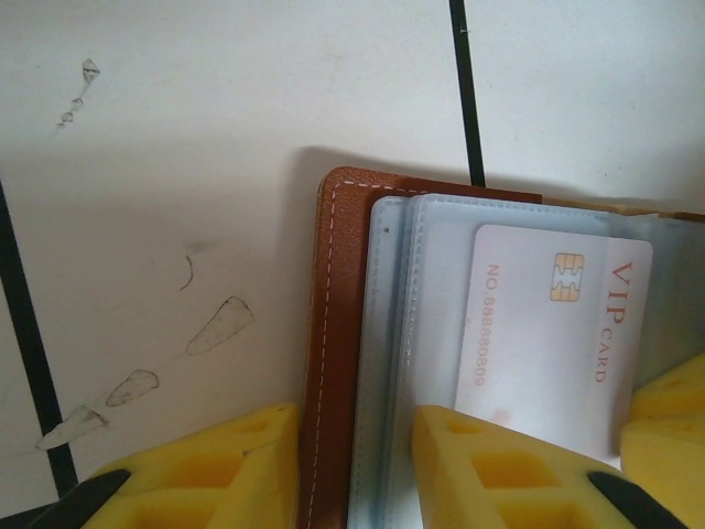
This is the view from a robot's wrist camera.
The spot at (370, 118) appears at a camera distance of 9.7 cm.
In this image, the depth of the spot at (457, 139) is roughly 10.4 cm.
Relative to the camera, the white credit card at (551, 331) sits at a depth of 10.0 cm.
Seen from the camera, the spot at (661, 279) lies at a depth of 11.5 cm.
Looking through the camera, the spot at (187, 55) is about 8.5 cm away.
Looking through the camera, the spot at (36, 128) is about 7.9 cm away.
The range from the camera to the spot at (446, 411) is 8.5 cm.
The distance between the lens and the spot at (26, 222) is 8.0 cm.
